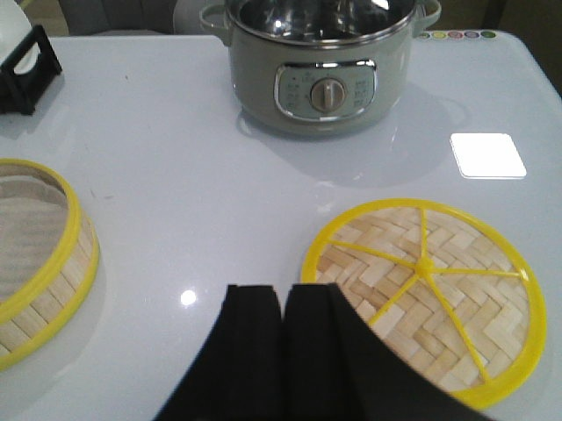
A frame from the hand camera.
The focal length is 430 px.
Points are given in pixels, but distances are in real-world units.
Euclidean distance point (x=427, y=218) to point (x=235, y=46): 30.7 centimeters
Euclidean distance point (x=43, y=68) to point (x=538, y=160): 72.1 centimeters
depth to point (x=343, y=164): 55.2 centimeters
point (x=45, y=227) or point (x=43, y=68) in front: point (x=45, y=227)
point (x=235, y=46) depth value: 53.7 centimeters
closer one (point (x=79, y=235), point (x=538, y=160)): point (x=79, y=235)
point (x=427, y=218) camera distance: 45.7 centimeters
